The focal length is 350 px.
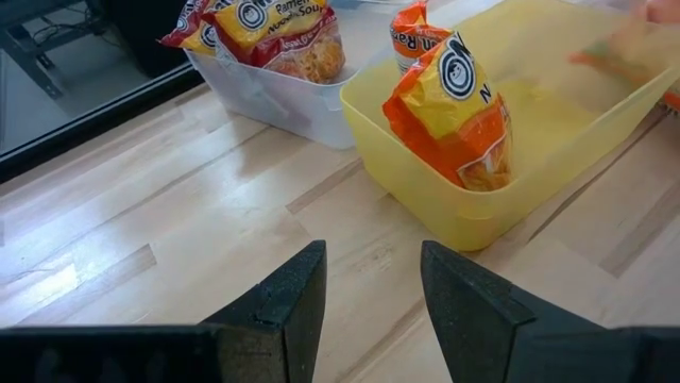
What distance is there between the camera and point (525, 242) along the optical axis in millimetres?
206

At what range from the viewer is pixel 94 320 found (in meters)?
0.221

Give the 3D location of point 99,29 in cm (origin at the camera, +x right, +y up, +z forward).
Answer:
(-183.7, 124.6, 256.5)

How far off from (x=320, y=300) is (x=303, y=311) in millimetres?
19

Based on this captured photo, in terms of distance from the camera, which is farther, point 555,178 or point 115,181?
point 115,181

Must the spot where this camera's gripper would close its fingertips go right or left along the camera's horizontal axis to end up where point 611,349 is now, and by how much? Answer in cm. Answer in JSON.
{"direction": "right", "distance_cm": 2.1}

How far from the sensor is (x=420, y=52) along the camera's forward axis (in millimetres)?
213

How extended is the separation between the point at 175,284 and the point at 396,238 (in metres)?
0.150

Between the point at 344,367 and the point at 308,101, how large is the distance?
0.591ft

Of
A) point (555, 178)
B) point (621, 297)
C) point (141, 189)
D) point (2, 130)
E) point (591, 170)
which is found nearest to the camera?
point (621, 297)

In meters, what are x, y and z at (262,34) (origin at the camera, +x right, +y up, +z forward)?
(-0.062, 0.125, 0.267)

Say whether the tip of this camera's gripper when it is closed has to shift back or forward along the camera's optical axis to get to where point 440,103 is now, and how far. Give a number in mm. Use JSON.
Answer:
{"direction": "forward", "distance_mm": 56}

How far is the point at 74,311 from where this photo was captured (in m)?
0.228

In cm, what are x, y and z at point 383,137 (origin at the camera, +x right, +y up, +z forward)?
(2.3, 3.3, 20.0)

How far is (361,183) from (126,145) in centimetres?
24.9

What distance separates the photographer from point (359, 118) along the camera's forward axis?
0.211 m

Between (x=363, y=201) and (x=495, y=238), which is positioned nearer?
(x=495, y=238)

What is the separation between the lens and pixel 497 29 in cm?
27.9

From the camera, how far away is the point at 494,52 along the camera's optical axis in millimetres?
291

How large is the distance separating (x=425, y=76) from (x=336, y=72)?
195 mm

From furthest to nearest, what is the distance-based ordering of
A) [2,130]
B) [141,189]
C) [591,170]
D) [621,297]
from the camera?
1. [2,130]
2. [141,189]
3. [591,170]
4. [621,297]

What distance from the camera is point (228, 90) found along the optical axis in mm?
312

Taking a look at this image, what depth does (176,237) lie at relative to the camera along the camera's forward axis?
0.836ft

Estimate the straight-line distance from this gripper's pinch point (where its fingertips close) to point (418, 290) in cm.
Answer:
10.1

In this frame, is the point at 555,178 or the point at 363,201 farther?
the point at 363,201

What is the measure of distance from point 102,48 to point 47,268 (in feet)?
10.935

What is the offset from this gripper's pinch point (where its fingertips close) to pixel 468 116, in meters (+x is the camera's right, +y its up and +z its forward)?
(0.052, 0.058, 0.060)
